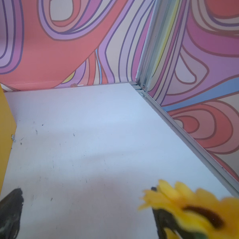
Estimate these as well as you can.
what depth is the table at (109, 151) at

The camera is separated from the table at (109, 151) by 9.5 inches.

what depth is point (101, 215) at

The camera is separated from point (101, 215) by 6.6 inches.

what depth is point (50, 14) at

The camera is separated from point (50, 14) by 11.9 inches.

